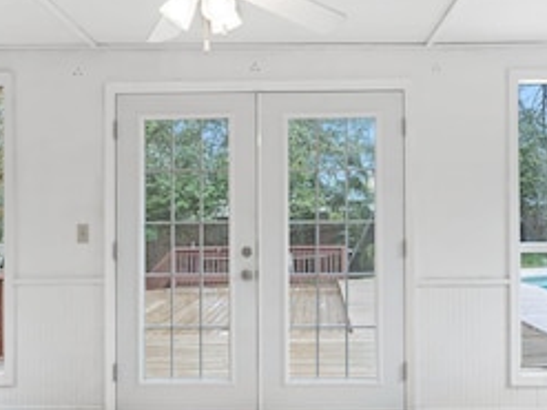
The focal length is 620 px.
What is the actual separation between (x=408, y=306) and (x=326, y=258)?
0.62 metres

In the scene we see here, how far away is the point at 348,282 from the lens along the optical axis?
406 centimetres

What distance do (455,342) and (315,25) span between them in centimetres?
231

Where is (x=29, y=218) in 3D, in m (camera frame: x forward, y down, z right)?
(4.13, 0.10, -1.59)

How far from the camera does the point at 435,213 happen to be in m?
4.03

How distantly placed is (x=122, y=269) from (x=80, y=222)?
410 millimetres

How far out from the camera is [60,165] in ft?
13.6

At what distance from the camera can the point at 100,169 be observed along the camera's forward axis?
4129 millimetres

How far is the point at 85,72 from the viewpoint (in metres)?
4.18

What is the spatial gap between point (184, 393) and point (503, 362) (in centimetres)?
210

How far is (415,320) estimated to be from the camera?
13.1 ft

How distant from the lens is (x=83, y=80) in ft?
13.7

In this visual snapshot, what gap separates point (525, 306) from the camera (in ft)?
13.7

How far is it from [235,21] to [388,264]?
7.23 ft

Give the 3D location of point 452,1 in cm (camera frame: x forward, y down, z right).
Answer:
(336, -107, 96)

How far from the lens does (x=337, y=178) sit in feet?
13.4

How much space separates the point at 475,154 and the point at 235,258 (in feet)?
5.56

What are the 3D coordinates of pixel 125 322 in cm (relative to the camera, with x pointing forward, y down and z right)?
(410, 79, -98)
